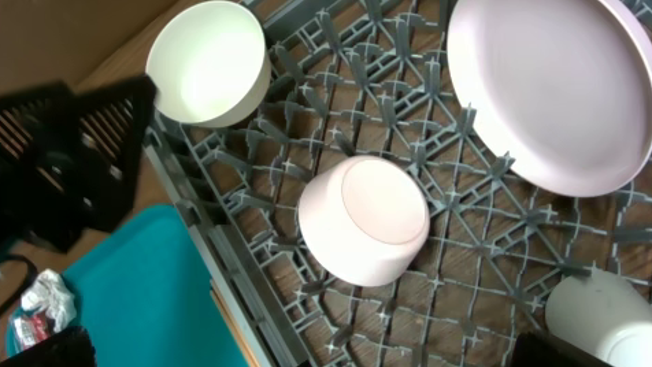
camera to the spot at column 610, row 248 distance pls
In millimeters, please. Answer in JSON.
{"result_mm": 415}
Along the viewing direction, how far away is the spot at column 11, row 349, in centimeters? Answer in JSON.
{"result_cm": 55.0}
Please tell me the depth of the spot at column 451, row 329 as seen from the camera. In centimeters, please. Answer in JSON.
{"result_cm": 43.5}
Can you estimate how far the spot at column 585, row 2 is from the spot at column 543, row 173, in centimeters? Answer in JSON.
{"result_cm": 14.9}
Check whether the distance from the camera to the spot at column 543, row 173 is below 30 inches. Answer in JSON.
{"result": true}
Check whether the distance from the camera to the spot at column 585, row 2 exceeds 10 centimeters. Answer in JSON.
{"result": true}
